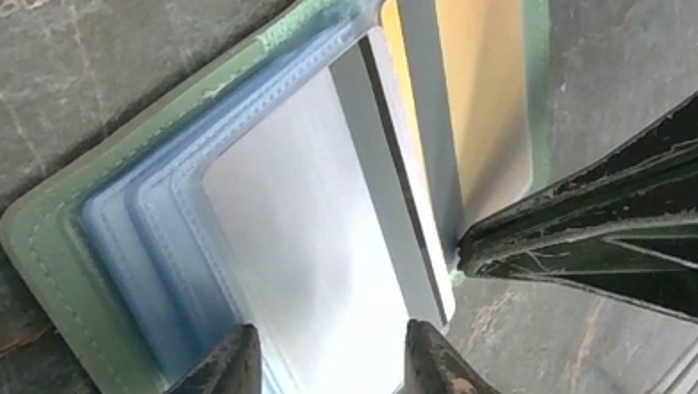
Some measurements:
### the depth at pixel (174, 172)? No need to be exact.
approximately 131 millimetres

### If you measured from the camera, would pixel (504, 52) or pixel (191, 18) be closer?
pixel (191, 18)

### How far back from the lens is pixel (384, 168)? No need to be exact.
approximately 178 millimetres

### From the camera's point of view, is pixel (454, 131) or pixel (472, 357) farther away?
pixel (472, 357)

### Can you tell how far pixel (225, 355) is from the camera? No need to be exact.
approximately 120 millimetres

